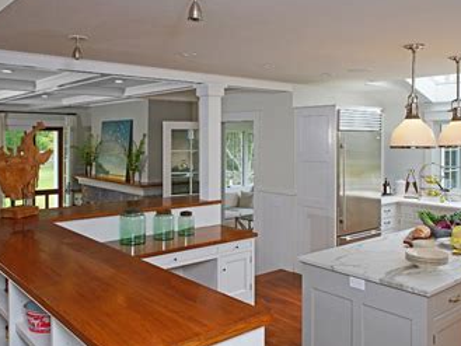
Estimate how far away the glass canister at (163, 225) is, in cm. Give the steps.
Opposite edges: (163, 210), (163, 241)
Actual size ≈ 28.0 cm
Size in pixels = 241 - 210 = 31 px
Focal length ≈ 450 px
Distance from the camera = focal length × actual size / size in pixels = 450 × 28.0 / 31 = 406.5 cm
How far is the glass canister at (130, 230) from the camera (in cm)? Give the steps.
Opposite edges: (132, 210), (132, 245)
Actual size ≈ 30.0 cm
Size in pixels = 245 - 210 = 35 px
Distance from the camera = focal length × actual size / size in pixels = 450 × 30.0 / 35 = 385.7 cm
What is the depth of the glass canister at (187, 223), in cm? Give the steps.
Opposite edges: (186, 210), (186, 237)
Actual size ≈ 24.5 cm
Size in pixels = 237 - 210 = 27 px
Distance from the camera = focal length × actual size / size in pixels = 450 × 24.5 / 27 = 408.3 cm
